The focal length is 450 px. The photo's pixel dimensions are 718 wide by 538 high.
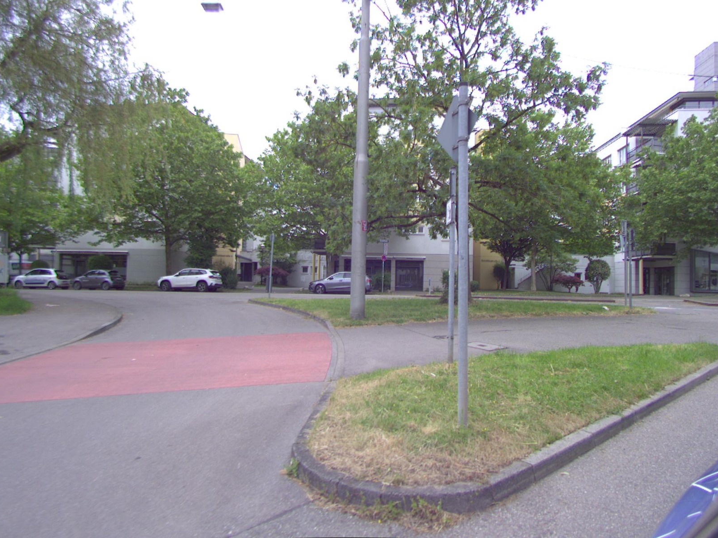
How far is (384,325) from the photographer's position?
1114 centimetres

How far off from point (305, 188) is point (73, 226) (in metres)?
21.2

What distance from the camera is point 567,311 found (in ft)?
45.8

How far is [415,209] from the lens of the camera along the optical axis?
596 inches

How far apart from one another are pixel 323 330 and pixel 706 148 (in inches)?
1209

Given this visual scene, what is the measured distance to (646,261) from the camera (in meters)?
37.2

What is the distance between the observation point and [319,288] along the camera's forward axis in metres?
29.8

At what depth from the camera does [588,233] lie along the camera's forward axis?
29.2 m

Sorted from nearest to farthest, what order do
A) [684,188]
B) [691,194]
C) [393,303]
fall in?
[393,303] < [684,188] < [691,194]

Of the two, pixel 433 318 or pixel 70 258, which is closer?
pixel 433 318

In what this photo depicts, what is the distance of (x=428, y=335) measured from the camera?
9.48 meters

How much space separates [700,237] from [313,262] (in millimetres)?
29067

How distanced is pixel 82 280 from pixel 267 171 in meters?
15.6

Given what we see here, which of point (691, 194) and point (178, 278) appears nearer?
point (178, 278)

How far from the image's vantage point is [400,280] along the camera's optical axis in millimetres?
38794

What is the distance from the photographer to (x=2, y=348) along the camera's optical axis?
7.96m

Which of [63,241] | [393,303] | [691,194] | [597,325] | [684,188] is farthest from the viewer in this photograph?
[63,241]

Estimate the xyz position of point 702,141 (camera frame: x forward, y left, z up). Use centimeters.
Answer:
(2917, -2210, 789)

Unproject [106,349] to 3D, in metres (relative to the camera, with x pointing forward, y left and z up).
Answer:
(8.21, 4.71, -1.44)

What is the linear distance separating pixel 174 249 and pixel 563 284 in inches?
1491

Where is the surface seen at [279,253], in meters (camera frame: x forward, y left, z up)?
(44.41, 7.95, 1.44)

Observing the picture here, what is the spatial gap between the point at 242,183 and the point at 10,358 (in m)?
25.4

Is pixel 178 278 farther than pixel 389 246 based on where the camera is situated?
No
